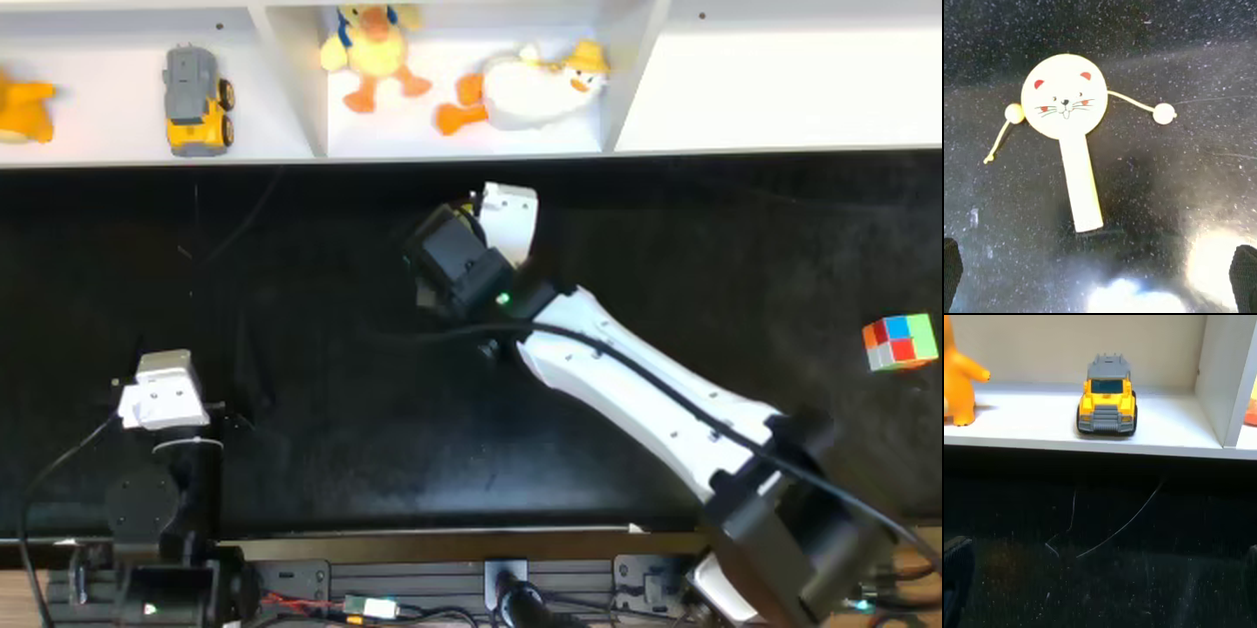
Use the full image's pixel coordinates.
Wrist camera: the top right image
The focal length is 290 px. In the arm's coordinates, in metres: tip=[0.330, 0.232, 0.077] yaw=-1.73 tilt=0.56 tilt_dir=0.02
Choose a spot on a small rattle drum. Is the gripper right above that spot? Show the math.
Small rattle drum: at (1066, 109)
Going straight down, the gripper lands at: (1110, 218)
Error right in the image ≈ -0.025 m
Error up in the image ≈ 0.062 m
Image right, in the arm's axes = (cos(yaw), sin(yaw)) = (cos(-1.73), sin(-1.73)) = (-0.159, -0.987)
Image up, in the arm's axes = (-sin(yaw), cos(yaw)) = (0.987, -0.159)
Move = error right * image right + error up * image up = -0.025 * (-0.159, -0.987) + 0.062 * (0.987, -0.159) = (0.065, 0.015) m
Target = tip + move = (0.330, 0.232) + (0.065, 0.015) = (0.395, 0.247) m
Distance to move = sqrt(0.065^2 + 0.015^2) = 0.067 m
Lined up (within 0.02 m)? 0.067 >= 0.02, so no
